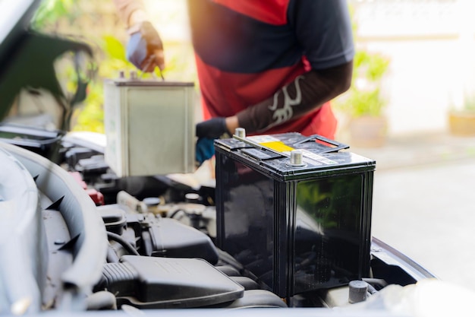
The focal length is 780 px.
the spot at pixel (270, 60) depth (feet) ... 7.2
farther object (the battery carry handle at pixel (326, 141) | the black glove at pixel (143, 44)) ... black glove
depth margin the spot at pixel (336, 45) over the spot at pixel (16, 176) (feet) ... 2.4
